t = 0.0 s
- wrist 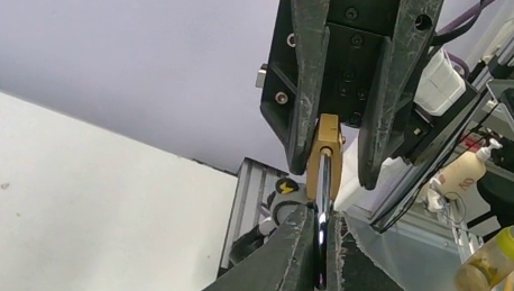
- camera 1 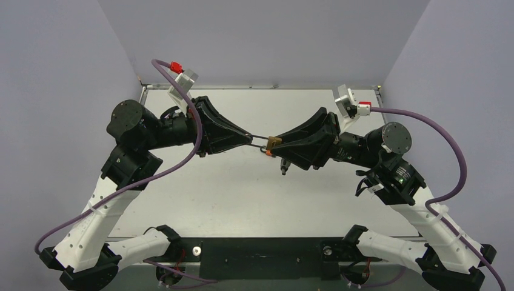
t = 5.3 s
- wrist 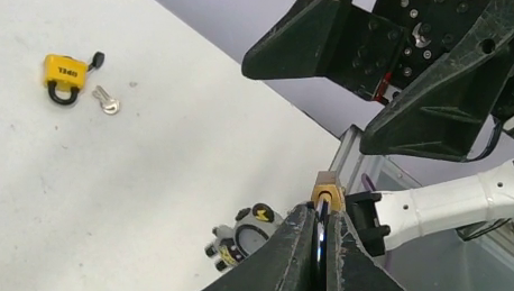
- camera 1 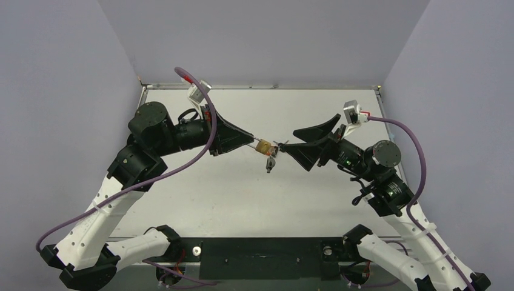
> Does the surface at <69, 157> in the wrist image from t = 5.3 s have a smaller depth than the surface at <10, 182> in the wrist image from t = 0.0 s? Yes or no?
yes
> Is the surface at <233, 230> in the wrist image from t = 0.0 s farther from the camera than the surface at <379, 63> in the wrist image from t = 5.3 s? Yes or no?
yes
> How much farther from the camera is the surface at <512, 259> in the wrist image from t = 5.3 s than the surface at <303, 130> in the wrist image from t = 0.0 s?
73.5 cm
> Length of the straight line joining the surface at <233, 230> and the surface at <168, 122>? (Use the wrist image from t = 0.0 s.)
24.0 cm
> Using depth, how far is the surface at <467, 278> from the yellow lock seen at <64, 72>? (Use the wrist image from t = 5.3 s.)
72.5 cm
